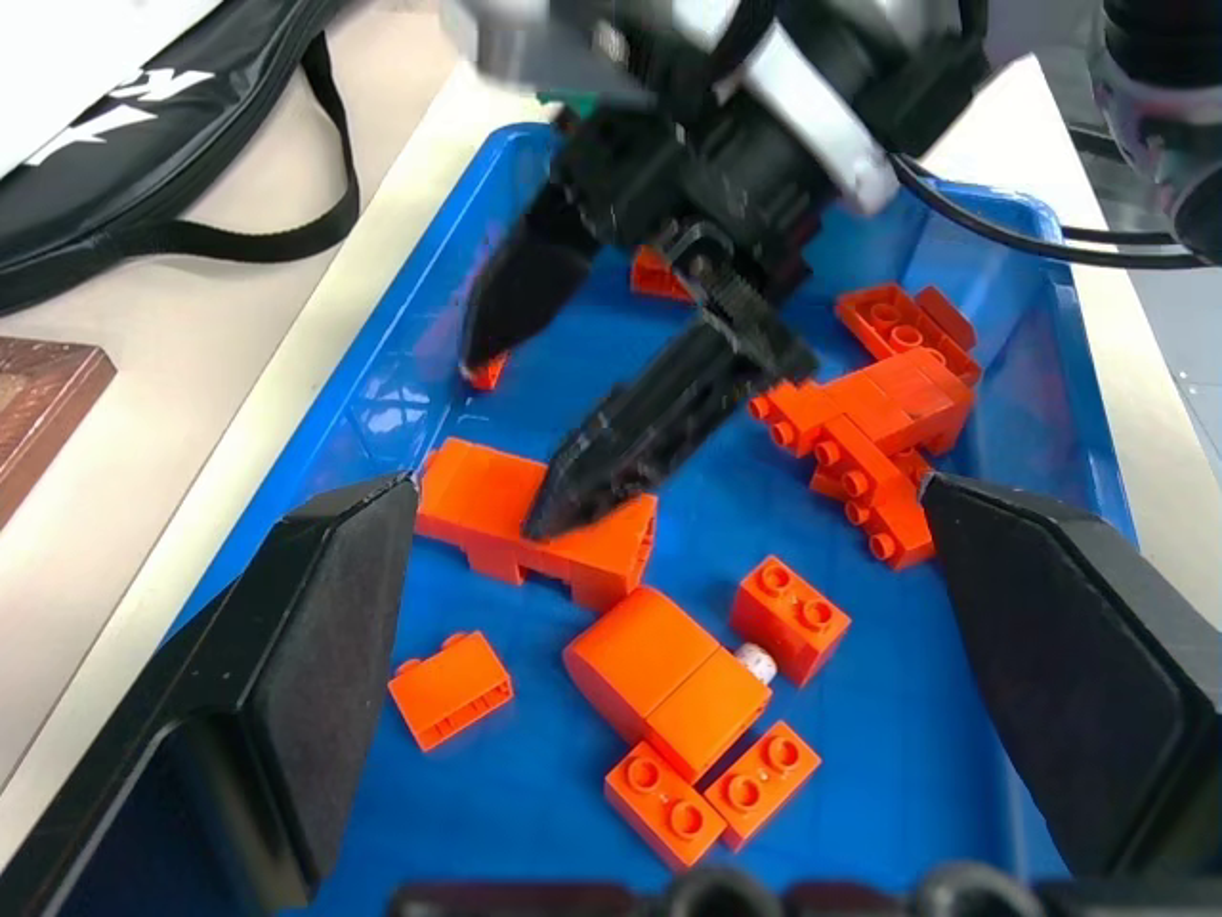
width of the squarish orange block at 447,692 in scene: 1 inch
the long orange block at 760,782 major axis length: 1 inch
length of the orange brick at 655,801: 1 inch
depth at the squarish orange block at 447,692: 8 inches
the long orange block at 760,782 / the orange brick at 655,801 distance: 1 inch
